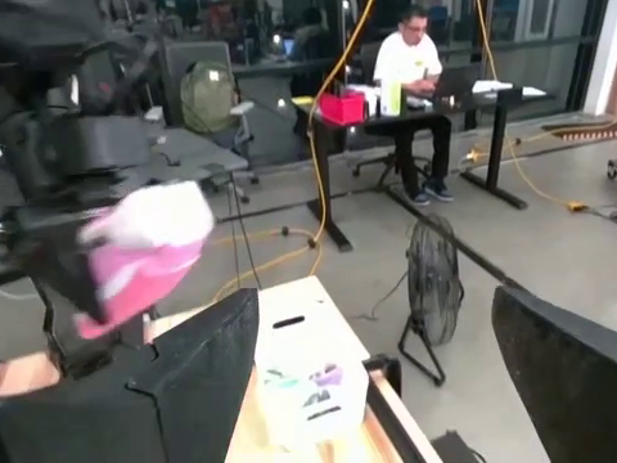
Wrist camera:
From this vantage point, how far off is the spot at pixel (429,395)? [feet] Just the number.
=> 5
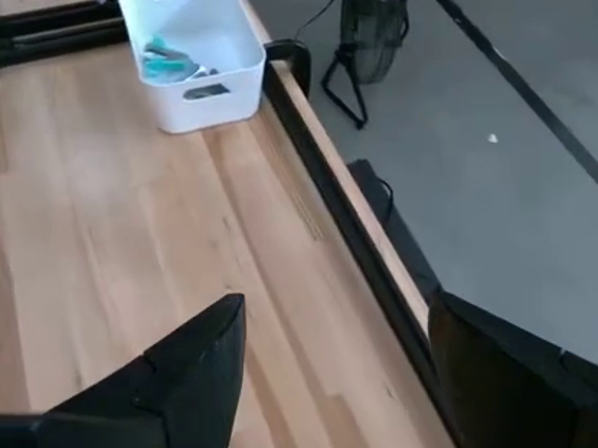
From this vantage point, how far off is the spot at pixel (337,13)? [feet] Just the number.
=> 7
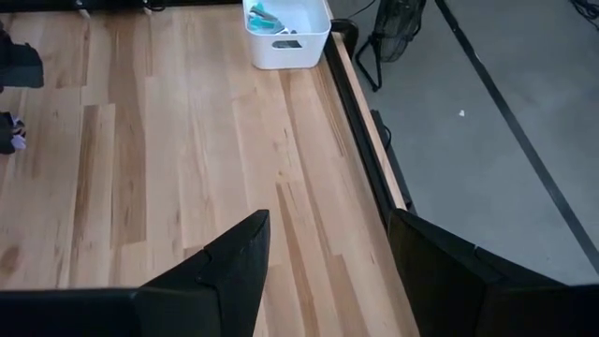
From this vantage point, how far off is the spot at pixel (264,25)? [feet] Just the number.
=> 2
